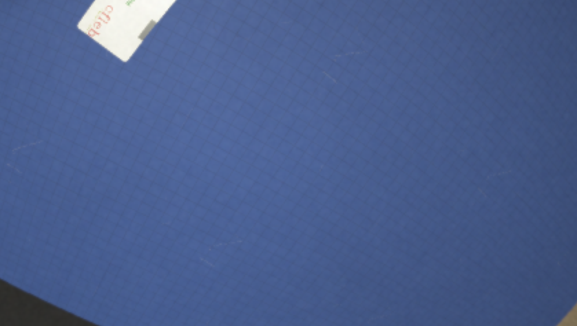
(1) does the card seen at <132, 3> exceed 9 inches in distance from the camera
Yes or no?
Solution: yes
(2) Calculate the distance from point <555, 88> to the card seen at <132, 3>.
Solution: 17.1 inches
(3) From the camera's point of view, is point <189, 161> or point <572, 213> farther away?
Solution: point <572, 213>
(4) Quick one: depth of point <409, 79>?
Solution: 14.6 inches
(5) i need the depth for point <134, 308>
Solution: 16.3 inches
